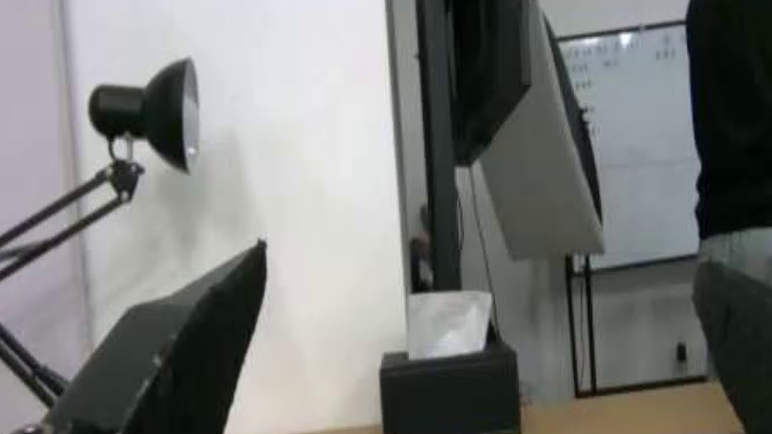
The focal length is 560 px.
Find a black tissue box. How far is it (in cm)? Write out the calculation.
Position in the image: (446, 401)
Edges: (382, 404), (517, 389)
Apparent span = sqrt((517 - 382)^2 + (404 - 389)^2) = 136 px
True span: about 19.4 cm
Distance = focal length * true span / apparent span = 560 * 19.4 / 136 = 79.9 cm
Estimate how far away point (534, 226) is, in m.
2.17
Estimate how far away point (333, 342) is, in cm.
95.3
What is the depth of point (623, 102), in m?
2.98
